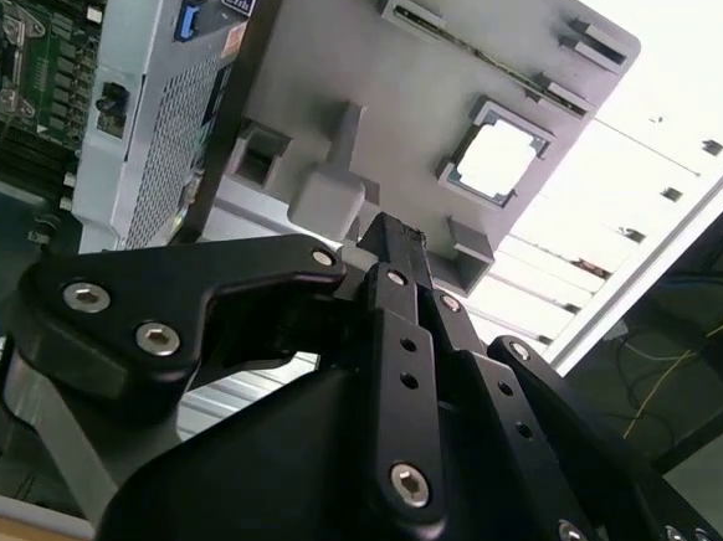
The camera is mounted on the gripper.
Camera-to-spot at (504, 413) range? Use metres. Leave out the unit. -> 0.085
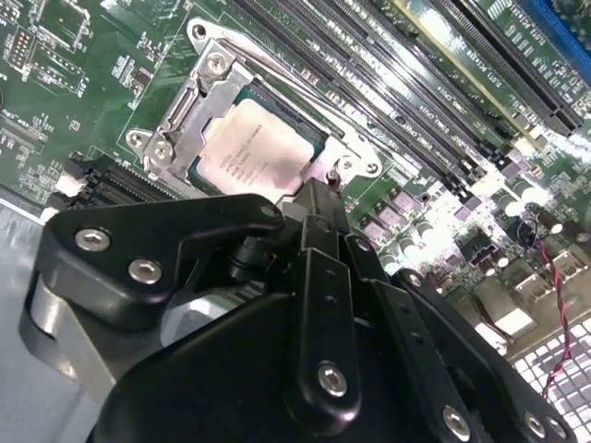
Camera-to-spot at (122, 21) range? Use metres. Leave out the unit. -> 0.144
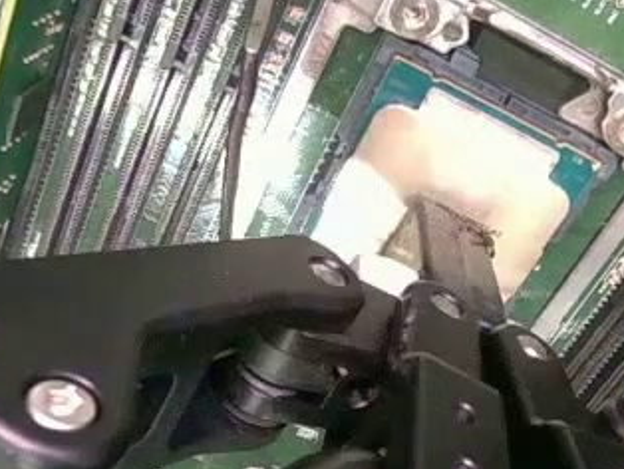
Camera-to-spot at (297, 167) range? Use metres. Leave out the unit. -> 0.161
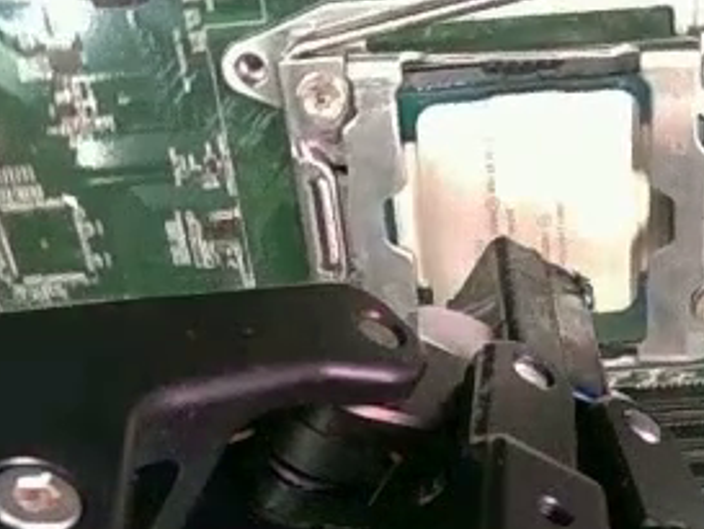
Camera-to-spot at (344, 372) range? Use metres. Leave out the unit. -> 0.108
